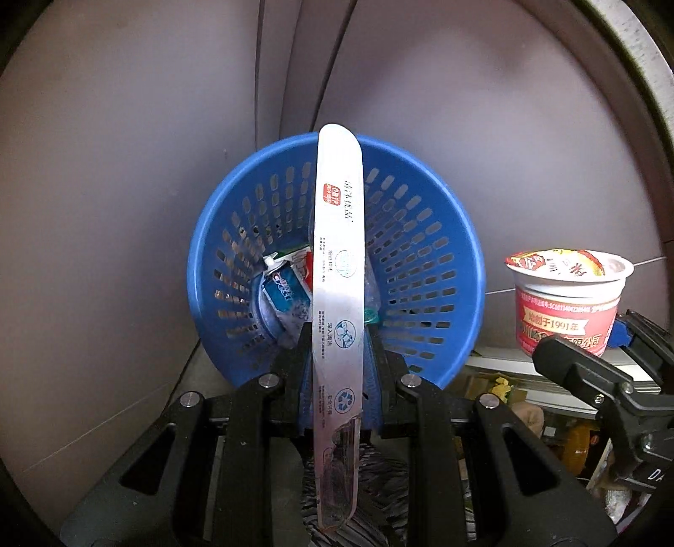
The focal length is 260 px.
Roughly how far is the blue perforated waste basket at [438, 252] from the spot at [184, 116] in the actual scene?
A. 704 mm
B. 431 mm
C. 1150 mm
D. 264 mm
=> D
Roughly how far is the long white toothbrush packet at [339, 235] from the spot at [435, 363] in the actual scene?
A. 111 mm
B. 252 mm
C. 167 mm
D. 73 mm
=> C
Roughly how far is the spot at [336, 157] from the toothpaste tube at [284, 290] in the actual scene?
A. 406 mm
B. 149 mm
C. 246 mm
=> C
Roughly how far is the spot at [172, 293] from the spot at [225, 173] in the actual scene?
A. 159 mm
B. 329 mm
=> A
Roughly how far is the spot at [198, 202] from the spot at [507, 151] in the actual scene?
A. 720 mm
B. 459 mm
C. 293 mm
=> C
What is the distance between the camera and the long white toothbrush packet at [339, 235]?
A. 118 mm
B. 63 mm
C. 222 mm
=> A
